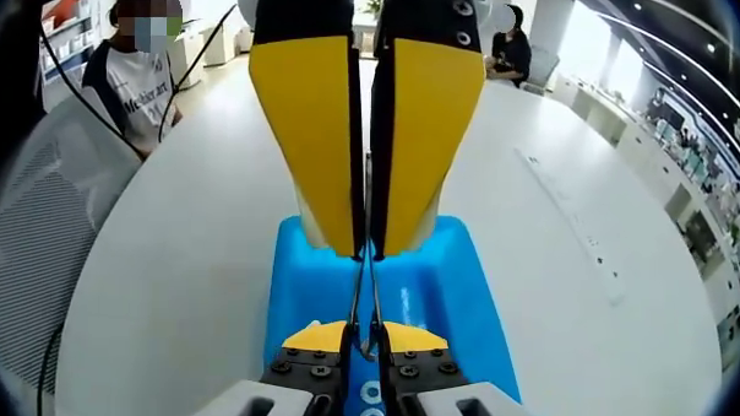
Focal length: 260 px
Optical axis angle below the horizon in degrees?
45

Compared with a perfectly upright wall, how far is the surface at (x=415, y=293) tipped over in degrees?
88

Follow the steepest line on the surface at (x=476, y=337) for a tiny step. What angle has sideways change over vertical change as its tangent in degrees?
7

